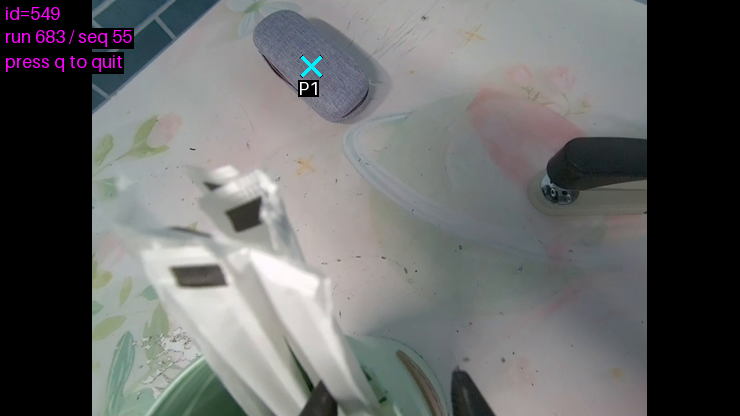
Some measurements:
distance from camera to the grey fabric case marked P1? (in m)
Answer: 0.316 m
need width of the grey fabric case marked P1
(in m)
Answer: 0.059 m
